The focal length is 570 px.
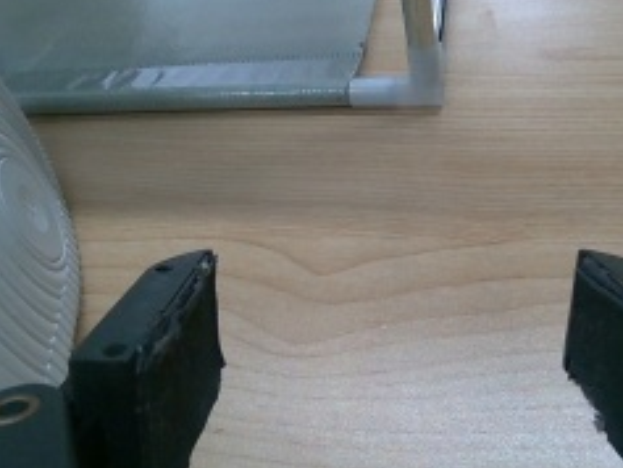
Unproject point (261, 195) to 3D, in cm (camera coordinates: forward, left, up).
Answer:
(21.3, 1.8, 1.4)

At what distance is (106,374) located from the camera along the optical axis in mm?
66

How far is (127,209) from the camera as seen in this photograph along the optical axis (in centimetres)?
22.4

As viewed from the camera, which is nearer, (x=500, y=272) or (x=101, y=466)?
(x=101, y=466)

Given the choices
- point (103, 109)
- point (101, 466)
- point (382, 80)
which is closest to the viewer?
point (101, 466)

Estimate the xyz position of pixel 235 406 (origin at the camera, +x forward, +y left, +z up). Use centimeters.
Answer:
(16.6, 2.2, -5.0)

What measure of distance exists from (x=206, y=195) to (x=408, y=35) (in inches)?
3.69

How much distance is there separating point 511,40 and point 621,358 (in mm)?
186

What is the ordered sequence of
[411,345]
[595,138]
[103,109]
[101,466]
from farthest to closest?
[103,109] → [595,138] → [411,345] → [101,466]

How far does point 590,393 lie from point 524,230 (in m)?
0.097

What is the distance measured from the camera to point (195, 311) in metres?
0.087

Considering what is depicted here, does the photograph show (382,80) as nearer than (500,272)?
No

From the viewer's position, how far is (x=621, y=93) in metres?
0.204

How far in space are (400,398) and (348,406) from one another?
0.59 inches

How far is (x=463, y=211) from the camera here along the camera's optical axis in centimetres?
18.9

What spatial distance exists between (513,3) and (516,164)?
9.4 centimetres

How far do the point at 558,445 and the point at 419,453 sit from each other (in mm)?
35

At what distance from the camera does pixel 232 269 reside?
0.196 m

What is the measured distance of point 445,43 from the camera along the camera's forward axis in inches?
9.51

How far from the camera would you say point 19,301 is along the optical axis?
16.1cm

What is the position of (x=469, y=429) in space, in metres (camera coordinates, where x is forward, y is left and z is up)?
(0.148, -0.042, -0.052)

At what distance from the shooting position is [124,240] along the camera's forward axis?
21.5cm

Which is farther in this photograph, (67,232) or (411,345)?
(67,232)
